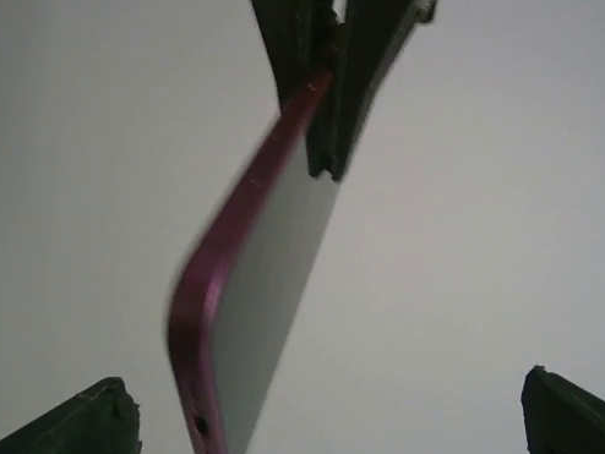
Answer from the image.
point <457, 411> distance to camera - 571 mm
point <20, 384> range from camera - 519 mm
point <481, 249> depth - 546 mm
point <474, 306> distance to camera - 555 mm
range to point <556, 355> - 564 mm
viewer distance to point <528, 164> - 542 mm
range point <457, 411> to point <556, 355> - 140 mm
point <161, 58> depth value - 529 mm
